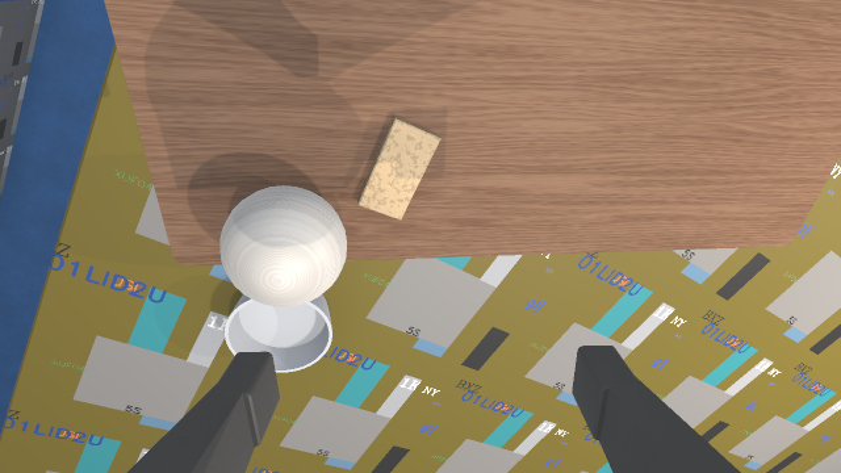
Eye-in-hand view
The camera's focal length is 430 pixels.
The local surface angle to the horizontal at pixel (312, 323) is 0°.
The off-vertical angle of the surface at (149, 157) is 87°.
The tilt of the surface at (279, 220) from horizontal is 53°.
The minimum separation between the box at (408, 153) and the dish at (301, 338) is 7 centimetres.
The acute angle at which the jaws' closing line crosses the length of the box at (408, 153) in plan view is 63°.
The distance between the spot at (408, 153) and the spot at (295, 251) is 9 centimetres.
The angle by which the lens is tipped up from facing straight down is 31°.
